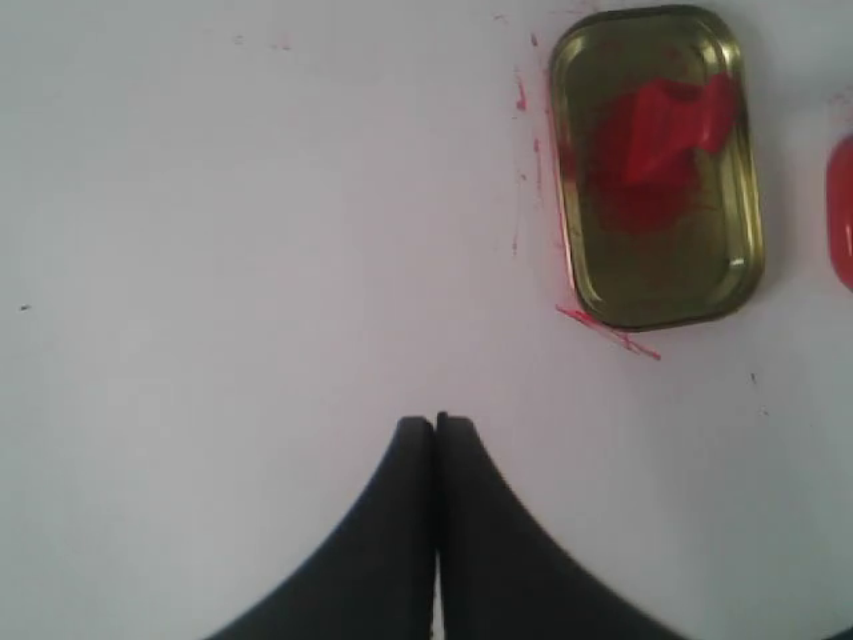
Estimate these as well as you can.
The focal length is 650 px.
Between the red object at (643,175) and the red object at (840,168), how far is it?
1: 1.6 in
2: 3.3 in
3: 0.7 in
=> 2
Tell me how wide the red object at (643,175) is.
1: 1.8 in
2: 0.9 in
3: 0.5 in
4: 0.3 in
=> 1
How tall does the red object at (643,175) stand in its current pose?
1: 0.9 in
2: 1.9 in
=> 2
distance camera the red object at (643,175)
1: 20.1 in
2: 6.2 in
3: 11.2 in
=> 3
